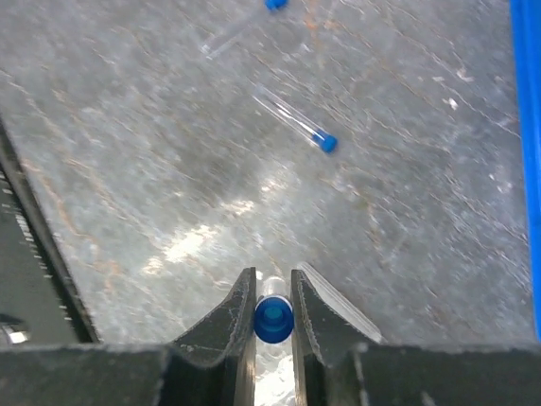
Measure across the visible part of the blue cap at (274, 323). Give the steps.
Physical span ≈ 1.5 cm
Edge pixels: (274, 296), (274, 343)
Span in the image = 343 − 296 = 47 px
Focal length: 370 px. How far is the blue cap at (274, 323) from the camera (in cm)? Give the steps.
Distance from the camera = focal length × physical span / span in the image = 370 × 1.5 / 47 = 11.8 cm
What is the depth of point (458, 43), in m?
0.29
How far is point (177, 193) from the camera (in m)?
0.32
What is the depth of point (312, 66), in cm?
31.0
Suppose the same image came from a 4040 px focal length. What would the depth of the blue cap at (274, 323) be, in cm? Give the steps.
Distance from the camera = focal length × physical span / span in the image = 4040 × 1.5 / 47 = 128.9 cm
